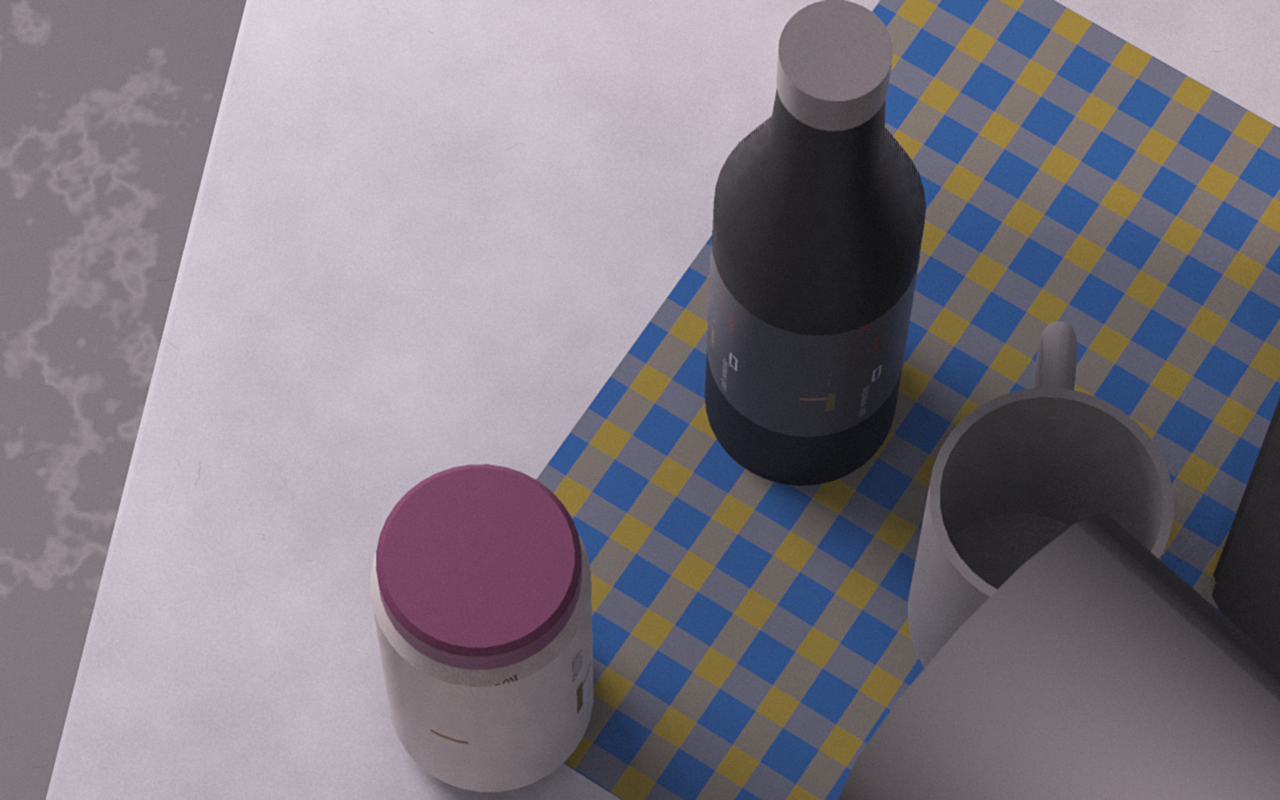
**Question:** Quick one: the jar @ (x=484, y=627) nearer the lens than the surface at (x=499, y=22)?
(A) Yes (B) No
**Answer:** A

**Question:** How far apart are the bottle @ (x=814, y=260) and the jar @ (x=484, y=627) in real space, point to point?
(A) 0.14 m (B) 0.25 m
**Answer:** A

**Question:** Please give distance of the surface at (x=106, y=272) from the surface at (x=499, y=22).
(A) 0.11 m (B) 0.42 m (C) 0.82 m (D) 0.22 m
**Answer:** C

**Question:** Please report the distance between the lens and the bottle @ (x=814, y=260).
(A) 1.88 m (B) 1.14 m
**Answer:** B

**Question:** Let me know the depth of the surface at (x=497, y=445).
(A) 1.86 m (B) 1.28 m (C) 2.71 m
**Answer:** B

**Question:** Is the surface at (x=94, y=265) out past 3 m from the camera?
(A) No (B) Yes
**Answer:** A

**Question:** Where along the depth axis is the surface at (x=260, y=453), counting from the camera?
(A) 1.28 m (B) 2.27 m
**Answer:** A

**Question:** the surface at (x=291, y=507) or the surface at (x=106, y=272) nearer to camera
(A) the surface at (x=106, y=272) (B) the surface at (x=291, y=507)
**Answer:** B

